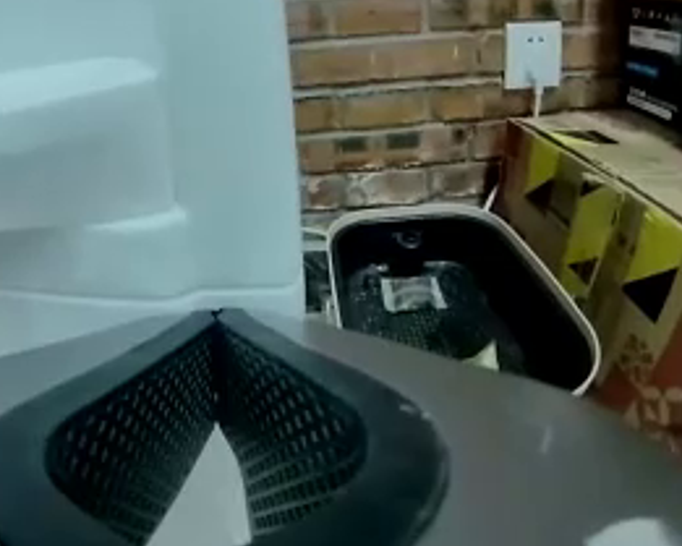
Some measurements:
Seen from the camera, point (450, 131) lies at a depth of 520 mm.
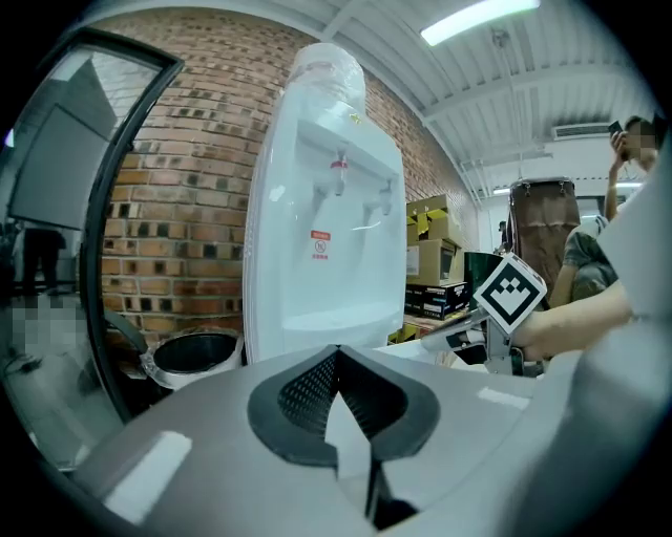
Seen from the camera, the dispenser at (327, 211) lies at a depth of 244 mm.
